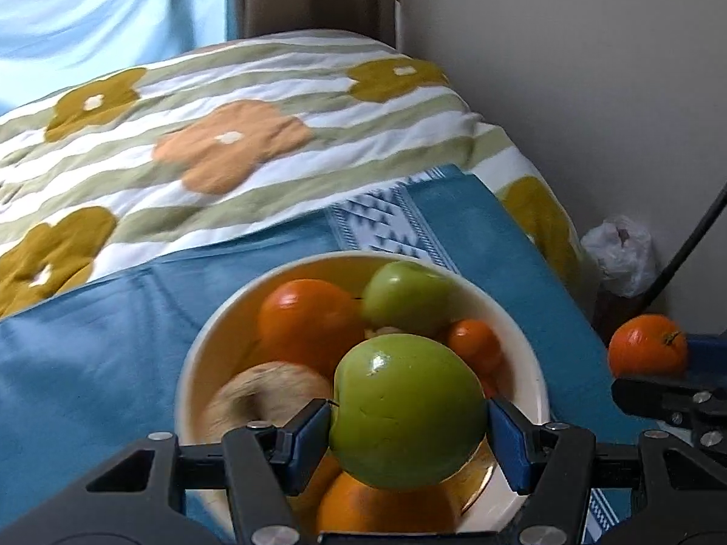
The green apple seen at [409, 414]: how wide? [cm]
4.7 cm

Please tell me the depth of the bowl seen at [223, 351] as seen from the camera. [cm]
25.5 cm

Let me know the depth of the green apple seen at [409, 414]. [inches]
5.0 in

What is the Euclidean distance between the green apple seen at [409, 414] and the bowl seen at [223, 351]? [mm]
169 mm

